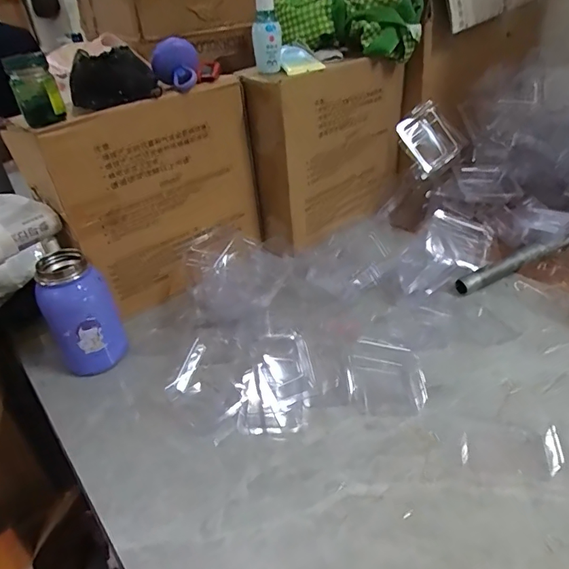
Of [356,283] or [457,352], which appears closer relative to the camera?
[457,352]

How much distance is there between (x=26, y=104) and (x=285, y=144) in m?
0.32

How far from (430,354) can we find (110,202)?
0.43m

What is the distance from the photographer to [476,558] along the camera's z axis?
345 millimetres

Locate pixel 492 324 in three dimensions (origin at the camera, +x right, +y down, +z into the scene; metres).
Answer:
(0.268, 0.052, 0.578)

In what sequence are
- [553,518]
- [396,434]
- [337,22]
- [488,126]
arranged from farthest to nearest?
[488,126], [337,22], [396,434], [553,518]

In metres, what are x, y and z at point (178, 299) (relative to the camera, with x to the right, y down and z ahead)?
(-0.154, 0.022, 0.657)

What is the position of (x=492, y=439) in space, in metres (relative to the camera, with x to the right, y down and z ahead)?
(0.199, 0.149, 0.430)

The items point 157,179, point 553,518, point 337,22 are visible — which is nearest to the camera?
point 553,518

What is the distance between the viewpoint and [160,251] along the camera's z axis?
634 millimetres

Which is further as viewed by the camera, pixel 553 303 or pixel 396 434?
pixel 553 303

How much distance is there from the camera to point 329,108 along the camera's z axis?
2.193 ft

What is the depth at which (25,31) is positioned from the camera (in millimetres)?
2089

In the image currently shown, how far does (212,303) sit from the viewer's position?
23.78 inches

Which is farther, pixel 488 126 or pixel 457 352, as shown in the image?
pixel 488 126

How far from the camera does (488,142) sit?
2.414 ft

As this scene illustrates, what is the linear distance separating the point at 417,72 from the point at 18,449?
86.5 cm

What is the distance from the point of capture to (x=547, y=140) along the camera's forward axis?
732mm

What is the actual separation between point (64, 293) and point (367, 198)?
1.743 ft

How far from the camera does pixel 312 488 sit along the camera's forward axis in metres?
0.41

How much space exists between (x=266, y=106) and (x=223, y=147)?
82 millimetres

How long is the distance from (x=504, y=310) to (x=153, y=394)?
0.46 metres

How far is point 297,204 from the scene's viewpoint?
69.9cm
